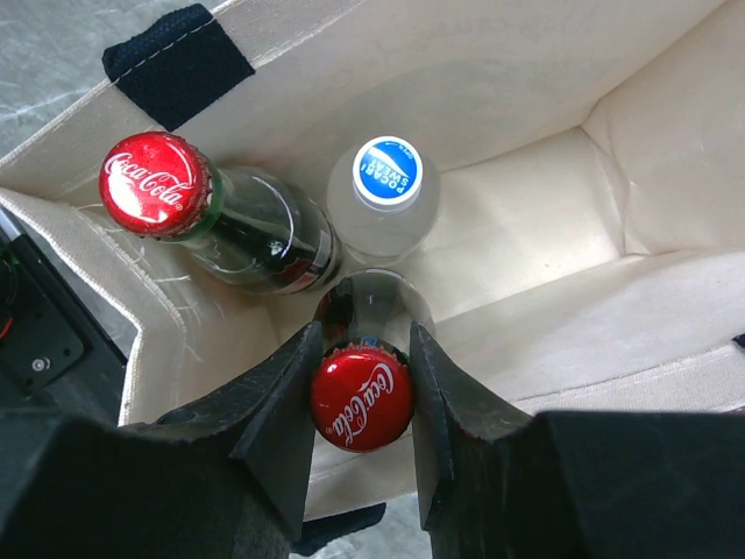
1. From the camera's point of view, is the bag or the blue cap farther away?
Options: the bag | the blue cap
the bag
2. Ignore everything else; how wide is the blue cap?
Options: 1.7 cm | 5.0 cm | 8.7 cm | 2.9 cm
2.9 cm
